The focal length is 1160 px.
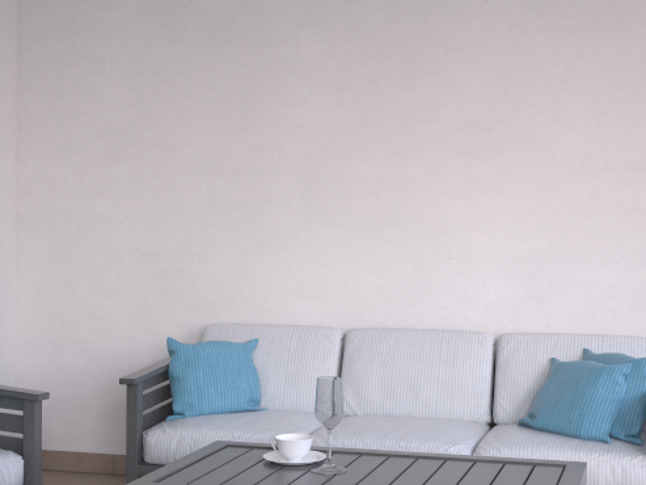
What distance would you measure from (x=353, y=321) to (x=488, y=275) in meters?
0.66

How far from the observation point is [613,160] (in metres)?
4.96

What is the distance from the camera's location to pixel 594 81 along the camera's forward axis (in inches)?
196

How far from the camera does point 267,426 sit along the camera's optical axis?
4.70m

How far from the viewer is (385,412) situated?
4.93 m

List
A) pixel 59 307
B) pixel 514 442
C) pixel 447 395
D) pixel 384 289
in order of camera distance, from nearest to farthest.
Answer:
pixel 514 442
pixel 447 395
pixel 384 289
pixel 59 307

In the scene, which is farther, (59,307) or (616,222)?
(59,307)

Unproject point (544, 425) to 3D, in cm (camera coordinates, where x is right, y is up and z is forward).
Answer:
(86, -71, 449)

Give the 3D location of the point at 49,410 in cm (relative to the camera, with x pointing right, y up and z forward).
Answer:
(-134, -82, 577)

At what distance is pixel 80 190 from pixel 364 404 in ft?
5.92

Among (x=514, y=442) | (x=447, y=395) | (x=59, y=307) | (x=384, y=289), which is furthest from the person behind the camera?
(x=59, y=307)

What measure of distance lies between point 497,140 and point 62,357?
2.37 metres

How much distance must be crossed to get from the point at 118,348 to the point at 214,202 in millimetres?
856

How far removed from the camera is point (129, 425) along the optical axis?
4742 millimetres

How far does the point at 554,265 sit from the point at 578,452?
3.43 ft

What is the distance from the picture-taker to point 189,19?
5516 mm

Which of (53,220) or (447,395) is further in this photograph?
(53,220)

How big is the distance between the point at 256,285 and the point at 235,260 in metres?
0.16

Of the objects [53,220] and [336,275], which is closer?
[336,275]

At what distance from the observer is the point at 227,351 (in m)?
5.06

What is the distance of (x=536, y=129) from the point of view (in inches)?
199

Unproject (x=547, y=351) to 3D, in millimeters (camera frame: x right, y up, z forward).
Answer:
(936, -456, 4830)

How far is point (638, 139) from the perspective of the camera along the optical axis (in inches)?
194
